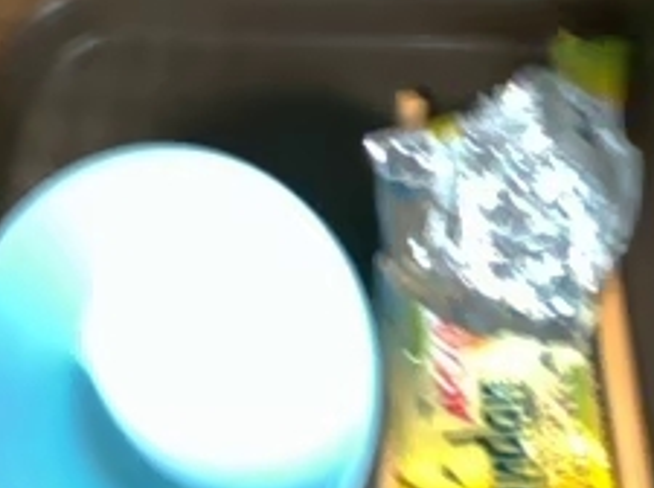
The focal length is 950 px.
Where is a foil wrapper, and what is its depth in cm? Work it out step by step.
Position in the image: (507, 201)
Edges: (504, 85), (504, 329)
Size in the image = 329 - 85 = 244 px
True size ≈ 6.2 cm
Depth = focal length * true size / size in the image = 950 * 6.2 / 244 = 24.1 cm
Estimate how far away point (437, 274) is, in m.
0.24
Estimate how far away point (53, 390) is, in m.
0.28
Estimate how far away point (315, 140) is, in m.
0.28
